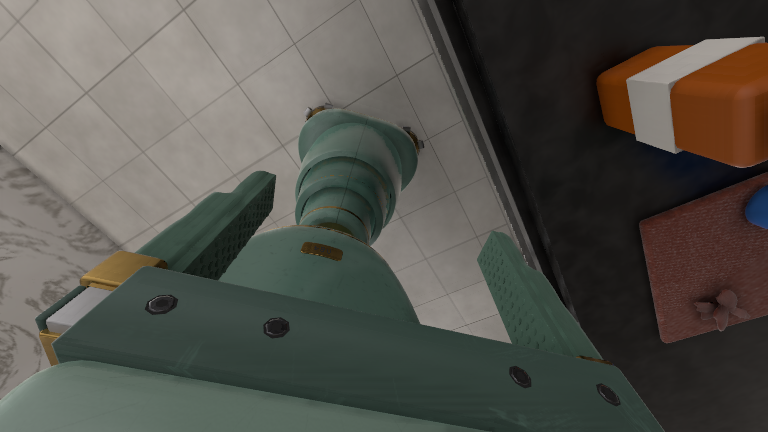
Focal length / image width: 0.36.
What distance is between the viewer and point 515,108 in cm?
42.9

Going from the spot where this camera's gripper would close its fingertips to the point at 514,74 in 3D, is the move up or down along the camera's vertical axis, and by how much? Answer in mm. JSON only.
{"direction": "up", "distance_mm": 197}

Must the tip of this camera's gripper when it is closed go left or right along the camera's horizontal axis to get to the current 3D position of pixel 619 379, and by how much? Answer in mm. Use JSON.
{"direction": "right", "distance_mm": 55}

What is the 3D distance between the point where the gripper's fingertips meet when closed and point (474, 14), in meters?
0.36

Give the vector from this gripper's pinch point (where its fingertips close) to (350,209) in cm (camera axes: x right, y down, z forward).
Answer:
(-7.9, -1.7, 54.6)

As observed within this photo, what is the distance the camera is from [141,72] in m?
1.24

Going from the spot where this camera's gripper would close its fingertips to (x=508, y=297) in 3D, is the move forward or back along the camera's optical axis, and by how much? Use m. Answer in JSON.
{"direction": "back", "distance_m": 0.028}

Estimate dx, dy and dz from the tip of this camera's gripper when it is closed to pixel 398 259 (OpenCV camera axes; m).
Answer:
(0.082, 0.243, 1.519)

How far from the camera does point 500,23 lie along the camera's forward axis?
38.0cm

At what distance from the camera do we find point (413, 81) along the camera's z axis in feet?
4.05

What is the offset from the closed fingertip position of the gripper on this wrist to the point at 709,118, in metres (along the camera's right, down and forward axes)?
(0.295, -0.090, 0.116)

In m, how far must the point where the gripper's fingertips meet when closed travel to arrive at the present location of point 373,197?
0.62

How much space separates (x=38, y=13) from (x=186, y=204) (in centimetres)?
87.9

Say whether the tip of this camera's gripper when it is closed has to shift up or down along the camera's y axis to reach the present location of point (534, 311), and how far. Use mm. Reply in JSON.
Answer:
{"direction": "down", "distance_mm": 33}

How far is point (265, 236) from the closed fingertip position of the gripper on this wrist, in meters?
0.35

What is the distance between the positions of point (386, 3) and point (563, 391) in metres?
1.34

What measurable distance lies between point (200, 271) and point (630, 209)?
2.060 ft

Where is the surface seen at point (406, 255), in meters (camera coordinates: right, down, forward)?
(0.126, 0.221, 1.658)

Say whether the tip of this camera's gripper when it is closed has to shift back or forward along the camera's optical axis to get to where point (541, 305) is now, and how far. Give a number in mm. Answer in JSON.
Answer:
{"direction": "back", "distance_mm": 44}

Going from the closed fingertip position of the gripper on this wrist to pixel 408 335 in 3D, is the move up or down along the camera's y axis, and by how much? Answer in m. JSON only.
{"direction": "down", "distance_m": 0.023}
